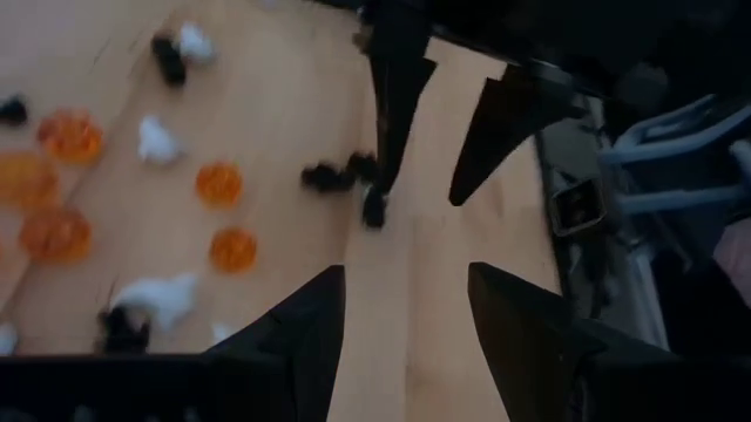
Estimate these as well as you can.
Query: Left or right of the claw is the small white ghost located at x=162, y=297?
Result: Left
